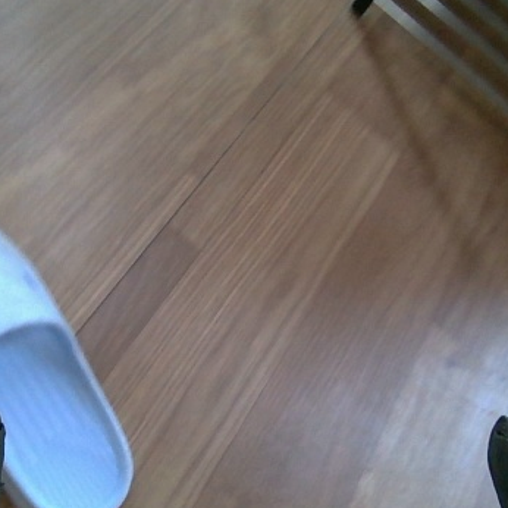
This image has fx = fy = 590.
> How much does the wrist need to advance for the fingertips to be even with the floor slipper @ (0, 358)? Give it in metres.
0.239 metres.
> Estimate the left/right move needed to align the gripper with the floor slipper @ (0, 358). Give it in metres.
Left: 0.140 metres.
